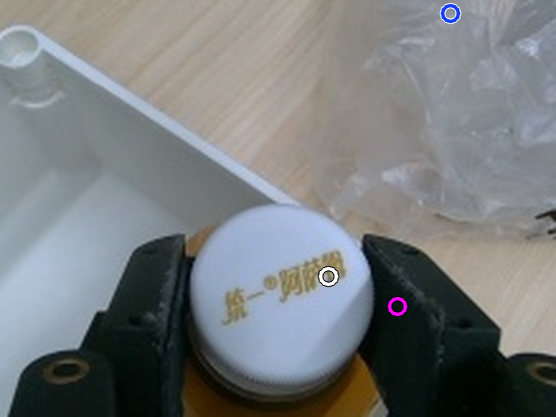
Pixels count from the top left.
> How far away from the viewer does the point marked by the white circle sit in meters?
0.089 m.
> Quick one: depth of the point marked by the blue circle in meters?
Depth: 0.236 m.
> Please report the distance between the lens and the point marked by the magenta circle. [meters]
It's roughly 0.086 m from the lens.
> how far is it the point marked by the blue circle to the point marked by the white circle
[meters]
0.182 m
